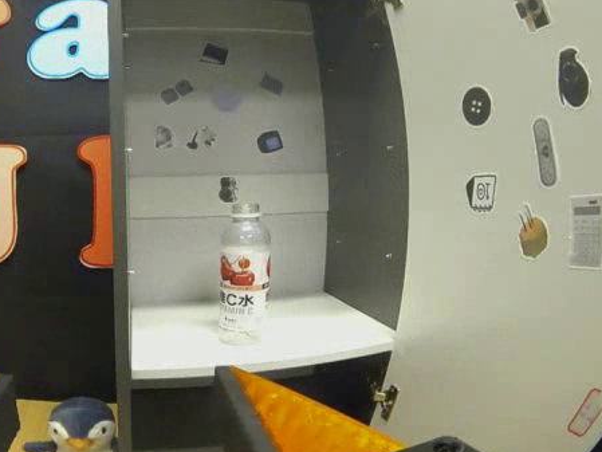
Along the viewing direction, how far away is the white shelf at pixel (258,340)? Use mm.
Roughly 567 mm
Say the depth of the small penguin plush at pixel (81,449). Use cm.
Roughly 50 cm
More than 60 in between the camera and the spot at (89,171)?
No
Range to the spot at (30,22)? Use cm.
Roughly 75 cm
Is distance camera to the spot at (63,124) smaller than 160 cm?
Yes
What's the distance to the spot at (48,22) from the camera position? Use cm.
Roughly 77 cm
